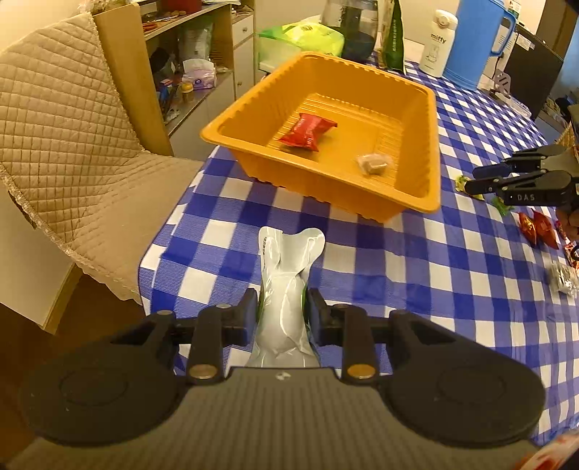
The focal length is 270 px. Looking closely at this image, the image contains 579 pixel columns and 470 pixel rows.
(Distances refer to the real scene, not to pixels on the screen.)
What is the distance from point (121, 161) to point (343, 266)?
2.588 ft

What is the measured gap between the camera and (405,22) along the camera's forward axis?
0.927 metres

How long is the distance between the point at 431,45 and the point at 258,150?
59.8cm

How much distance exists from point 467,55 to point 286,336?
2.528 ft

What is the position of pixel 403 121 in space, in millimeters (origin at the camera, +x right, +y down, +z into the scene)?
(184, -164, 361)

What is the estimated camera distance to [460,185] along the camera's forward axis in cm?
29.5

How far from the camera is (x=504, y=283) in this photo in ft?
0.730

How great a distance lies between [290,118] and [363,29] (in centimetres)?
31.3

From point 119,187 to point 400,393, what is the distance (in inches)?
33.01

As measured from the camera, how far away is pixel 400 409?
0.144ft

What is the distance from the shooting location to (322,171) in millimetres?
201

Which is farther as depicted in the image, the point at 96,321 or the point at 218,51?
the point at 218,51

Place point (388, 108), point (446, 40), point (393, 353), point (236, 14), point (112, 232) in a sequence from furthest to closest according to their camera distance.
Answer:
point (236, 14) > point (112, 232) > point (446, 40) > point (388, 108) > point (393, 353)

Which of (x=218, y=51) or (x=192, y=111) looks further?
(x=218, y=51)

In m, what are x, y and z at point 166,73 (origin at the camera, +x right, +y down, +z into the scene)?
(-0.463, -0.617, 0.876)

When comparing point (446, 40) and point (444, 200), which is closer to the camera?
point (444, 200)

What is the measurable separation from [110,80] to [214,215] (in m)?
0.666

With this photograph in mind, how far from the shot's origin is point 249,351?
0.185 metres

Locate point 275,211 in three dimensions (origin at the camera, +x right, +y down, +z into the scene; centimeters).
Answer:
(-0.7, -1.6, 25.8)

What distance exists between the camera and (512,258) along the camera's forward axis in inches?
9.48

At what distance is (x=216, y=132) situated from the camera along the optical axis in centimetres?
22.7

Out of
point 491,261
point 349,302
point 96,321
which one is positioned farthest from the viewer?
point 96,321

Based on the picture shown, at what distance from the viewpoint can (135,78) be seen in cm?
60.2
